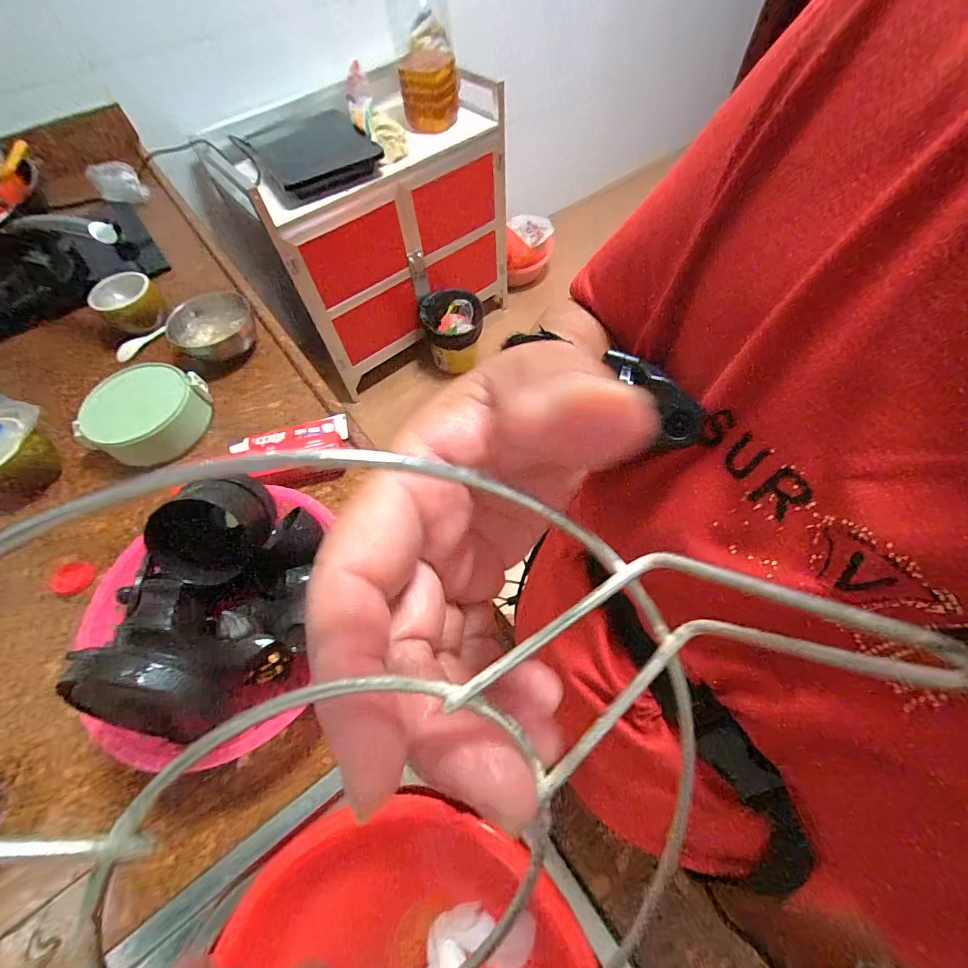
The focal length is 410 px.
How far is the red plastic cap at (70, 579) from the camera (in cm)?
50.6
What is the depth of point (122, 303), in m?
0.664
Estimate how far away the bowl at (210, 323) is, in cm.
66.8
